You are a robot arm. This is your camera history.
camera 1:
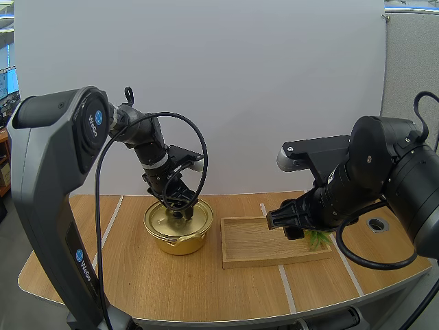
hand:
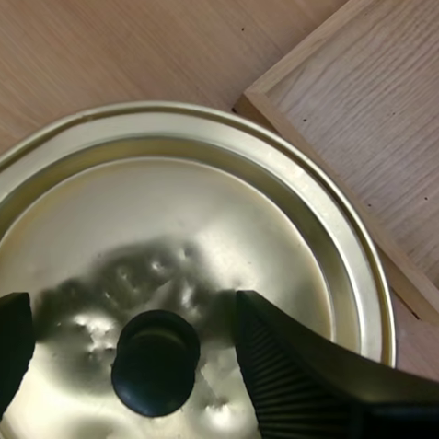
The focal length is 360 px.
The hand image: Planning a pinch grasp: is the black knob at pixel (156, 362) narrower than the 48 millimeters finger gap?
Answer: Yes.
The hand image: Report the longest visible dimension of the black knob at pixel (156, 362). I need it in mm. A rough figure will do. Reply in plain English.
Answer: The longest side of the black knob at pixel (156, 362) is approximately 33 millimeters.
